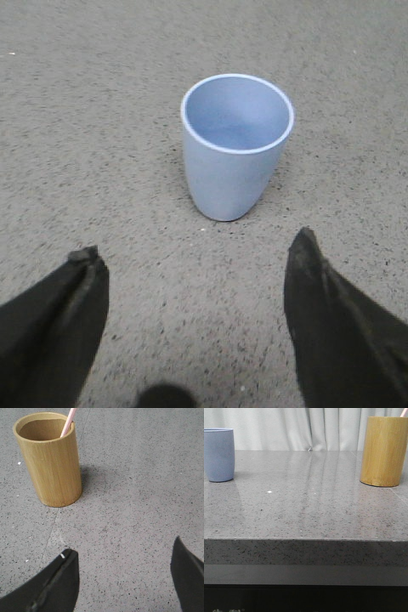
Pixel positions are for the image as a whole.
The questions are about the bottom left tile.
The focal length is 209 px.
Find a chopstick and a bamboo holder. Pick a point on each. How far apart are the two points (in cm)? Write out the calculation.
Chopstick: at (69, 422), depth ≈ 29.9 cm
Bamboo holder: at (51, 459), depth ≈ 28.8 cm
Gap across the image ≈ 5.9 cm
Depth gap = 29.9 - 28.8 = 1.1 cm
Total distance = √(gap across the image² + depth gap²) = √(5.9² + 1.1²) = 6.0 cm
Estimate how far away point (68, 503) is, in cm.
36.6
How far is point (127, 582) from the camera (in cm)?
28.7
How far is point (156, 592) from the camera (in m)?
0.280
